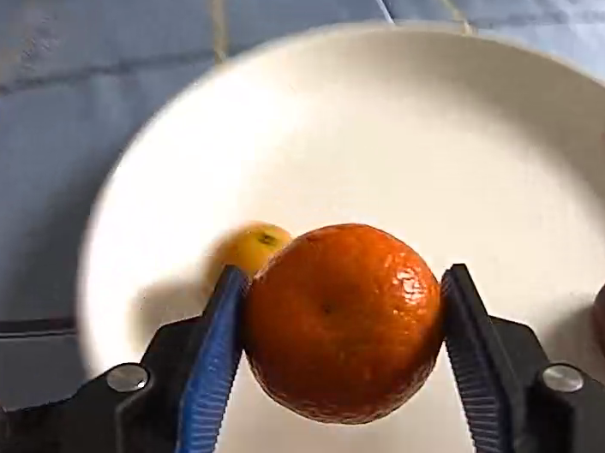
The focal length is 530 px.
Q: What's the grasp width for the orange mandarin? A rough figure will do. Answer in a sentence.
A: The true width of the orange mandarin is 4 centimetres.
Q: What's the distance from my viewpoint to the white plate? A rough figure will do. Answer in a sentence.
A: The distance from the camera to the white plate comes out to 26 centimetres.
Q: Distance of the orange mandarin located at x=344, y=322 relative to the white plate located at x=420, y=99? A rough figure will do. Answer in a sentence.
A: The white plate and the orange mandarin sit about 17 centimetres from each other.
